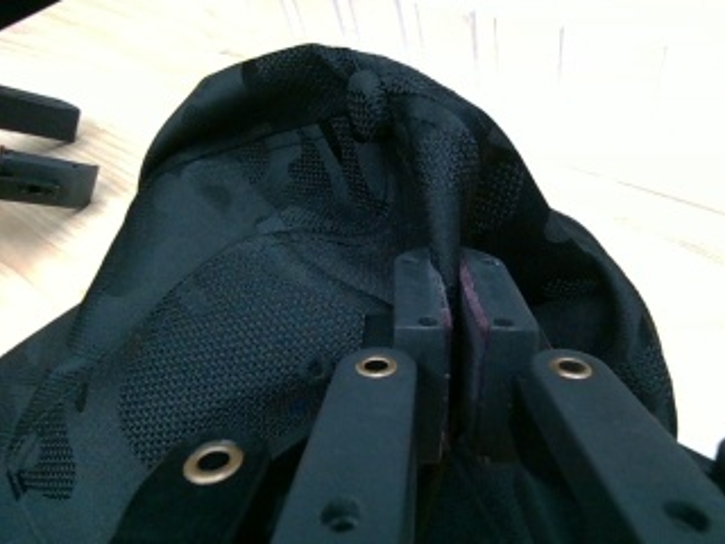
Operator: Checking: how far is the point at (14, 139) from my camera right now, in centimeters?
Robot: 32.6
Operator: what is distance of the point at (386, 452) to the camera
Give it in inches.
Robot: 2.2
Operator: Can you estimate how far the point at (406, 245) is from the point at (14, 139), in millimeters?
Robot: 317
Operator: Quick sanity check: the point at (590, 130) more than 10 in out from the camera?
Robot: nope
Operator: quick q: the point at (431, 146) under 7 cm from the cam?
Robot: nope
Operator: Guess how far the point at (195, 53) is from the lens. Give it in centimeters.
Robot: 36.2
